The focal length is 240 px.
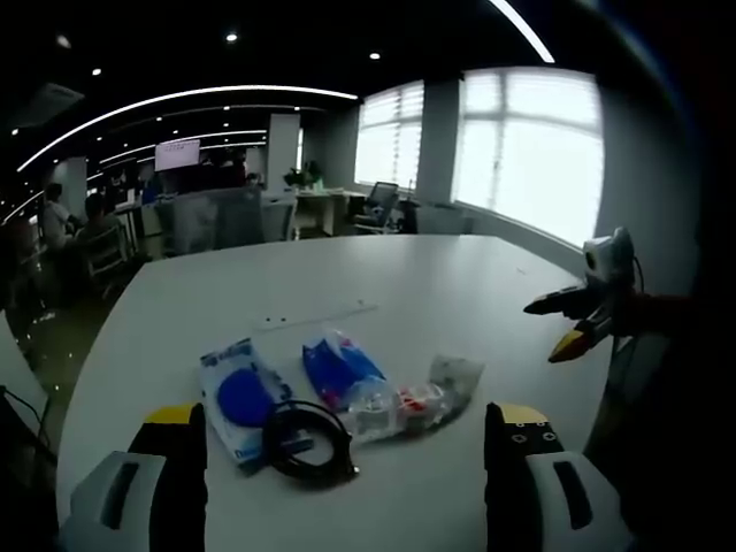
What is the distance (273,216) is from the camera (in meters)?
1.083

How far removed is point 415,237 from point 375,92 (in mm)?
4243

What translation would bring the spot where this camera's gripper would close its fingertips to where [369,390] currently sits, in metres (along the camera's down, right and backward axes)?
(0.090, 0.017, -0.198)

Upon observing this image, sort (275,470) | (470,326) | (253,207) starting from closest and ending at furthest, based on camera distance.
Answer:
(275,470) < (470,326) < (253,207)

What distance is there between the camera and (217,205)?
0.959 metres

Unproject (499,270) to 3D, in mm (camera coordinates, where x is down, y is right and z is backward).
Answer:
(-70, 511, -783)

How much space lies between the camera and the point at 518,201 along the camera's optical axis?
6.163 ft

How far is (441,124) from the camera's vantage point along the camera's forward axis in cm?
242.5

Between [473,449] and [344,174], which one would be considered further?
[344,174]

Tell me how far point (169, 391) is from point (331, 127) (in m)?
6.077

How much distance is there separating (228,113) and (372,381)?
610.6 centimetres

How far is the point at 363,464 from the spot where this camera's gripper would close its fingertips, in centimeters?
20.7

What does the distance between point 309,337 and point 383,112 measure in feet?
14.260

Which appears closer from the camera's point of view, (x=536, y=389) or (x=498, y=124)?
(x=536, y=389)

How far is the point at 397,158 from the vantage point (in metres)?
3.396

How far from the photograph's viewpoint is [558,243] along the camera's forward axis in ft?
4.876

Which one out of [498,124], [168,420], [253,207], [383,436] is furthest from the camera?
[498,124]

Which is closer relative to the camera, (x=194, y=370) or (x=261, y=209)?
(x=194, y=370)

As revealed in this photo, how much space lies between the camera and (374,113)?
3.632 meters

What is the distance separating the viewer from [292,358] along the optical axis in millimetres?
406

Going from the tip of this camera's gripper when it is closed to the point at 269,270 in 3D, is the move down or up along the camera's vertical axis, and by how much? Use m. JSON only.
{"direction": "up", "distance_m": 0.108}

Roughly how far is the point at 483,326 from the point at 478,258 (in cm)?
47.2

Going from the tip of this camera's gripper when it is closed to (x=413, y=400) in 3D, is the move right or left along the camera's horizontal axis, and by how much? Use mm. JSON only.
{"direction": "right", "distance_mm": 73}

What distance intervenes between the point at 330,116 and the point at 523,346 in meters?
6.172

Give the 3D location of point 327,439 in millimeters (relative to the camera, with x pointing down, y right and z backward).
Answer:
(196, -42, -275)

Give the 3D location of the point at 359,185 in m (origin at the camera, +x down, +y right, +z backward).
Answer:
(-1.967, 0.000, -4.320)

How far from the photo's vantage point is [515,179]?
1.838m
